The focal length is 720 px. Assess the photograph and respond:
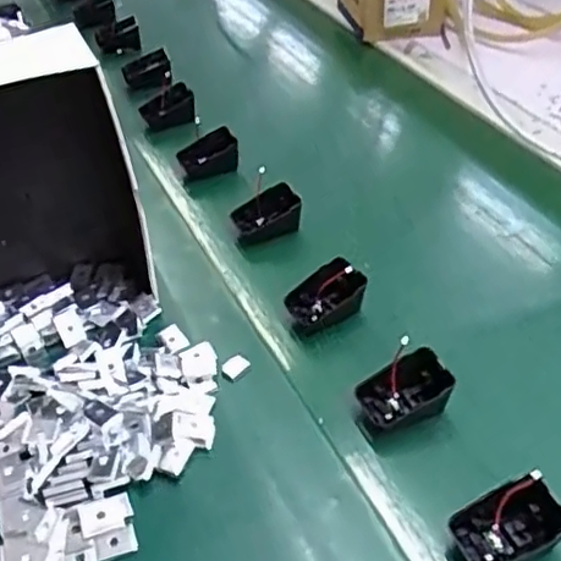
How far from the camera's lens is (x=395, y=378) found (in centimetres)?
56.7

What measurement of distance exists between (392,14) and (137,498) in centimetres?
78.6

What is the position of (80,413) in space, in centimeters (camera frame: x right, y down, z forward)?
(-15.4, 10.2, 55.1)

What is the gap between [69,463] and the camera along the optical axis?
1.710 feet

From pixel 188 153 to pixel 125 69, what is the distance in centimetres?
23.7

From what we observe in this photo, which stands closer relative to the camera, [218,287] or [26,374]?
[26,374]

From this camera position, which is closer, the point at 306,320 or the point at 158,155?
the point at 306,320

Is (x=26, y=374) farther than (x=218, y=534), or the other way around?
(x=26, y=374)

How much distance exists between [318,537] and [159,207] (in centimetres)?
41.2

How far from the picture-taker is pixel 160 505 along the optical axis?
1.682 feet

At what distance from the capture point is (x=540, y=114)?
906 millimetres

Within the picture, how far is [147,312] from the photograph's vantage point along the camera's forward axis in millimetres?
646

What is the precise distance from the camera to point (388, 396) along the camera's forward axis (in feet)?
1.868

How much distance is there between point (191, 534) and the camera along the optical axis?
497mm

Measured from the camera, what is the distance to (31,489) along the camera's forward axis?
517 millimetres

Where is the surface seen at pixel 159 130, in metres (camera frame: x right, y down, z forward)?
(-0.150, -0.187, 0.887)

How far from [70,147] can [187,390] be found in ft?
0.788

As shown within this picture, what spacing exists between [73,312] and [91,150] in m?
0.146

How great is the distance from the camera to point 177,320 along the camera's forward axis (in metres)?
0.645

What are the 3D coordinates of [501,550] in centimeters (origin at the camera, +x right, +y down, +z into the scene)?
(14.1, 17.3, 48.2)

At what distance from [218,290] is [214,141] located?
0.212 m

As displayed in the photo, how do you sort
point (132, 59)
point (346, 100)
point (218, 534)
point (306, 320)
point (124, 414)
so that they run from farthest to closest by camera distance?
1. point (346, 100)
2. point (132, 59)
3. point (306, 320)
4. point (124, 414)
5. point (218, 534)

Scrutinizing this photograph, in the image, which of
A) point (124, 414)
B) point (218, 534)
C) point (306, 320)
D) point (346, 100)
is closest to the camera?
point (218, 534)
